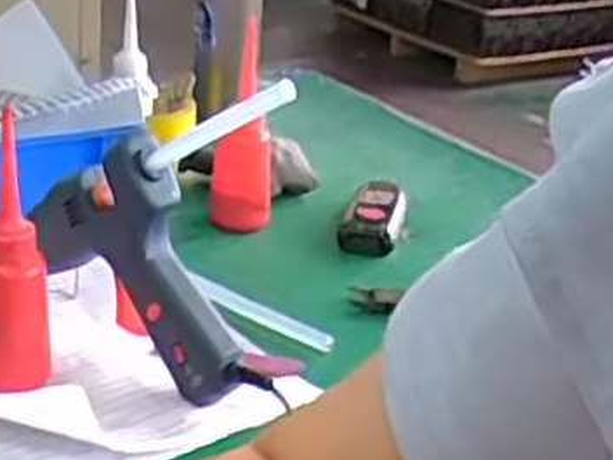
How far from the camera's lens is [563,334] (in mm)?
242

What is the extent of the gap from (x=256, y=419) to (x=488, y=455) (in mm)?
371

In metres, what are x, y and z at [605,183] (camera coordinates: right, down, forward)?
(0.061, -0.010, 0.230)

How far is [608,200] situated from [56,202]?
0.498 metres

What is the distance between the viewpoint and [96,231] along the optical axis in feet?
2.253

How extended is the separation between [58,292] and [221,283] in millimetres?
124

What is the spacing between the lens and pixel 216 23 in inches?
41.02

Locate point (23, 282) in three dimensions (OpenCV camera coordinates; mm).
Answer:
(-164, 30, 623)

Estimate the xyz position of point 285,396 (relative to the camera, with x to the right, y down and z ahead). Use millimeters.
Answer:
(-13, 99, 652)

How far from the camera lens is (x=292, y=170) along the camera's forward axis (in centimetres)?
96.7

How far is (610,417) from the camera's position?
9.59 inches

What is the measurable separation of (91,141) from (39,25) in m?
0.312

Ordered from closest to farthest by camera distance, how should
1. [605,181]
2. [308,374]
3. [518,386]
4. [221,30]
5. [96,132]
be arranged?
[605,181] < [518,386] < [308,374] < [96,132] < [221,30]

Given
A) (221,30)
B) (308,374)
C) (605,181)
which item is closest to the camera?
(605,181)

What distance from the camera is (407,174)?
43.01 inches

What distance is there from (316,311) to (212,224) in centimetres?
17.2

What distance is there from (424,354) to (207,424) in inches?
13.84

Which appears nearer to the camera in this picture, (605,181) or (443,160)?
(605,181)

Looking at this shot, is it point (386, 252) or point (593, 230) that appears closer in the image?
point (593, 230)

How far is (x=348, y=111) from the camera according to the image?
118.8 centimetres

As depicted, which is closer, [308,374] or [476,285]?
[476,285]

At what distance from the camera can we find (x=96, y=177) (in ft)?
2.196

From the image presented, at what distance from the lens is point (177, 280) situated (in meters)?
0.655
